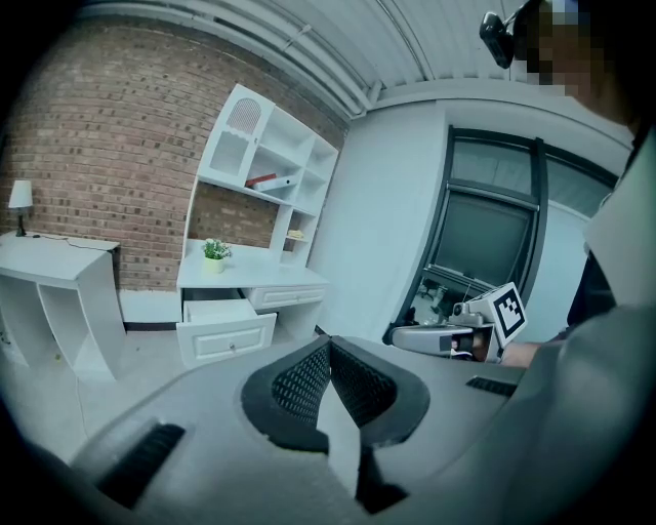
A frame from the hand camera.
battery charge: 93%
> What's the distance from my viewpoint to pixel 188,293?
75 centimetres
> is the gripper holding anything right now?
no, there's nothing between its fingers.
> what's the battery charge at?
the battery charge is at 93%.
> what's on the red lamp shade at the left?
the lamp shade is white, not red, and nothing is on it.
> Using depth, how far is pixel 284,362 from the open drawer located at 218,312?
90 centimetres
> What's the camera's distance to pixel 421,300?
137 centimetres
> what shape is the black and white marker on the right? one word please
square
